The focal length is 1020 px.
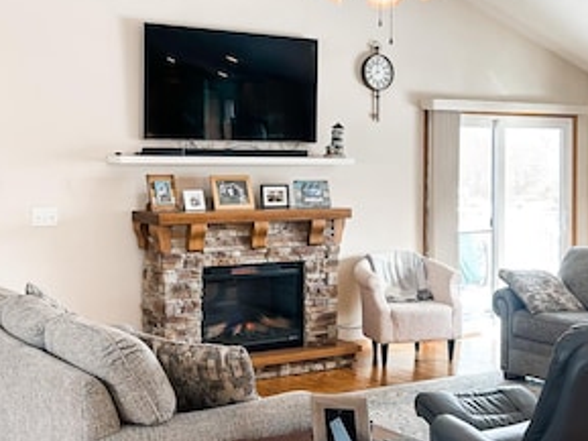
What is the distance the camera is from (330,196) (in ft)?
24.9

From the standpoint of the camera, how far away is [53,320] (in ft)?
12.8

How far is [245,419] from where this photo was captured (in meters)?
3.55

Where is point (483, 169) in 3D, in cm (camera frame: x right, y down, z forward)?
(160, -43, 854)

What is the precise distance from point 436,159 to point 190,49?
7.38 feet

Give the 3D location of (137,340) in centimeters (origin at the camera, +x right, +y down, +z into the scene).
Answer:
(-54, 42, 361)

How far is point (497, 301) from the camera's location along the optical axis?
6759 mm

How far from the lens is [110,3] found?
6.73m

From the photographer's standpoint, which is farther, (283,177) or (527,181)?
(527,181)

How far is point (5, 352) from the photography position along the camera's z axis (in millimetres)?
4082

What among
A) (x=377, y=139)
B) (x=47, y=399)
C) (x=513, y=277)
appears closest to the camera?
(x=47, y=399)

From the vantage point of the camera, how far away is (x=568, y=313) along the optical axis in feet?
21.3

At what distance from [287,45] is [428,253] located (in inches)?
80.2

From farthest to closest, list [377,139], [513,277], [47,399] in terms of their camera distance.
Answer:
[377,139] → [513,277] → [47,399]

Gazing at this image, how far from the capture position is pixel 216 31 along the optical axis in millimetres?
7045

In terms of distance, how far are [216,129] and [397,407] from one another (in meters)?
2.31

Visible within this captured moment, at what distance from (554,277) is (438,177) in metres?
1.59

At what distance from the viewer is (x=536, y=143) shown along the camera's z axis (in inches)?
348

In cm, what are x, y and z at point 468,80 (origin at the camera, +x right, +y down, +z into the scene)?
(144, -115, 827)

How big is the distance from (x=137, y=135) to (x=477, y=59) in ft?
9.91

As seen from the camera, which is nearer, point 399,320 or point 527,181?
point 399,320

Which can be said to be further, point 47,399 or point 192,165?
point 192,165

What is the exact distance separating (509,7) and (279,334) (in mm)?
3241
